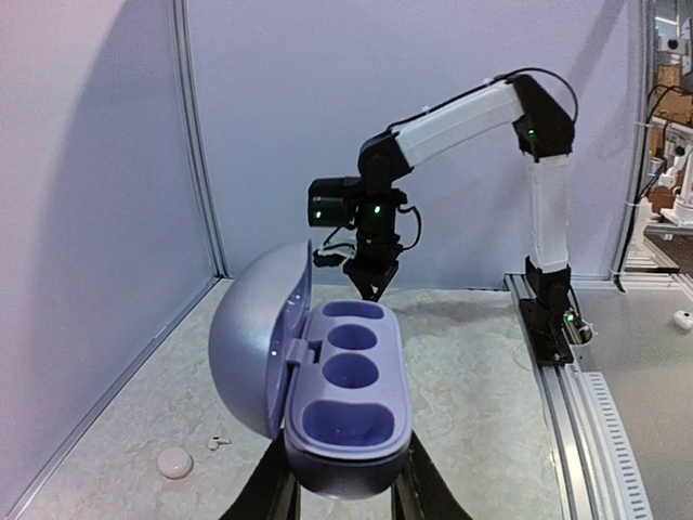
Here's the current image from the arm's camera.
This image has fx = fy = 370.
pixel (532,61) z distance from camera = 60.1 centimetres.
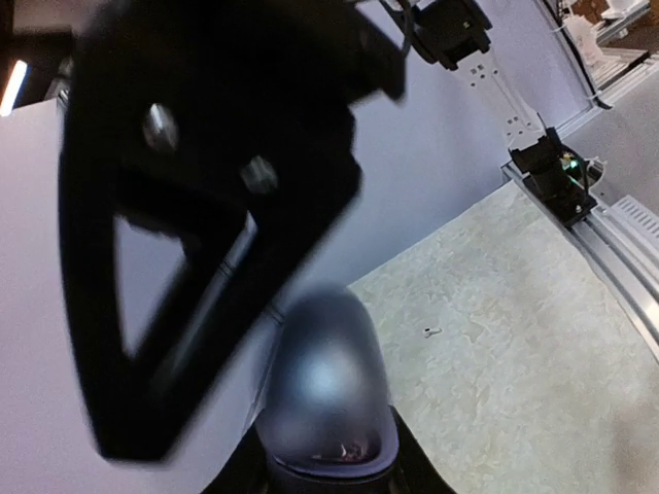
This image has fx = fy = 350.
pixel (428,51) z distance from camera = 35.4 centimetres.
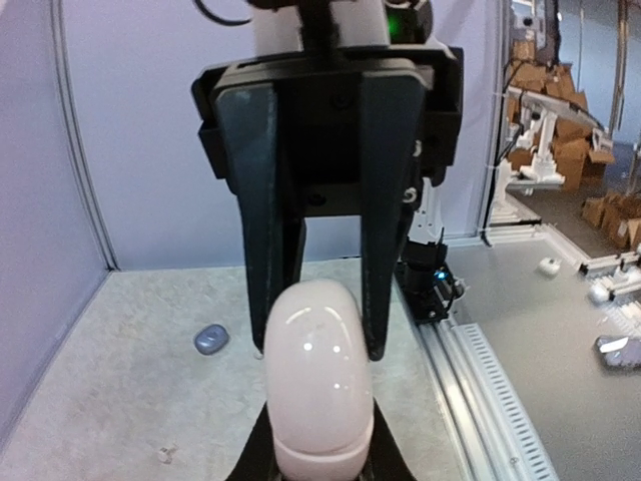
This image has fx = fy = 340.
pixel (178,231) z distance from camera = 82.1 centimetres.
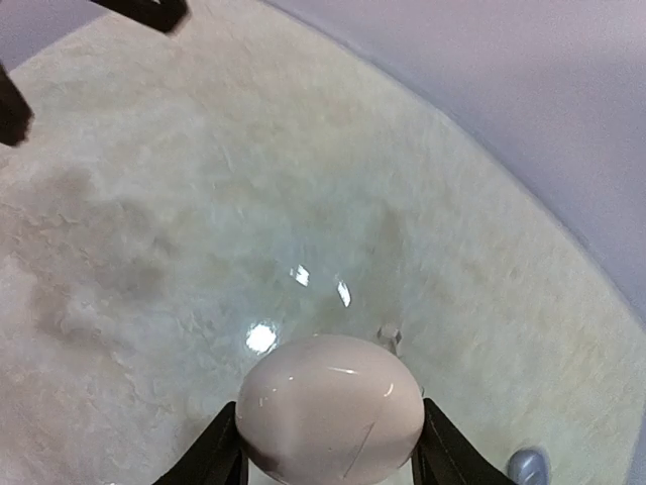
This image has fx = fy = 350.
pixel (594,326) z distance from camera = 38.5 centimetres.
